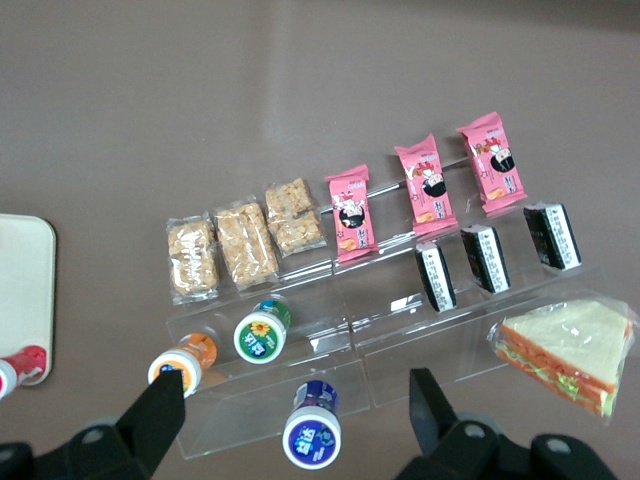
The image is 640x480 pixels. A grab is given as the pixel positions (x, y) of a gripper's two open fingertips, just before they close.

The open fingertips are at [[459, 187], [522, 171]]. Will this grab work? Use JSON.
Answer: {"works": true}

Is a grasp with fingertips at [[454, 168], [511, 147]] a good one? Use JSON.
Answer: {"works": true}

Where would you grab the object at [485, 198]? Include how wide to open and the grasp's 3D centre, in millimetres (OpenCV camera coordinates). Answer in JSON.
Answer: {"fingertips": [[459, 181], [513, 151]], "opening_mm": 84, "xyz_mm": [222, -102, 528]}

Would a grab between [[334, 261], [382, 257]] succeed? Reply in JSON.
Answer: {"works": false, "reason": "slips"}

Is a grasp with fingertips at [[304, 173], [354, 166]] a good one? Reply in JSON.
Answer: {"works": false, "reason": "finger_hits_object"}

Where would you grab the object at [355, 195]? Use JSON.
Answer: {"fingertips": [[327, 220], [375, 212]]}

